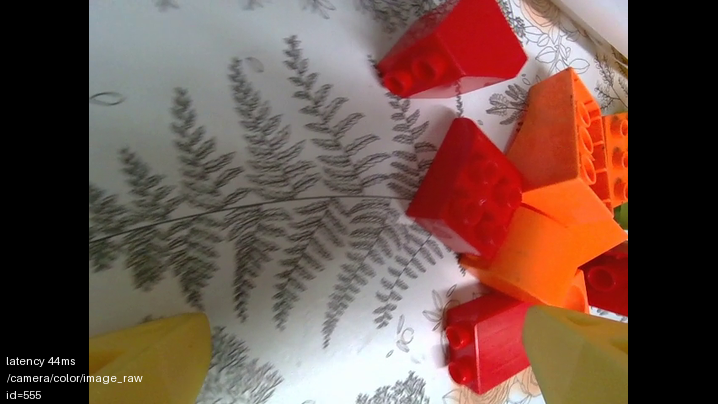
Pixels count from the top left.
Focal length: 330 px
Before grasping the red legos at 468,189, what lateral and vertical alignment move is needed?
Right by 3.6 centimeters and up by 2.5 centimeters

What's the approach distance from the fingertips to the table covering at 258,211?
About 2.0 centimeters

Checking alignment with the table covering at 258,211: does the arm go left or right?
Left

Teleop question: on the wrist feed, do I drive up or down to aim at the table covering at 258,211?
Up

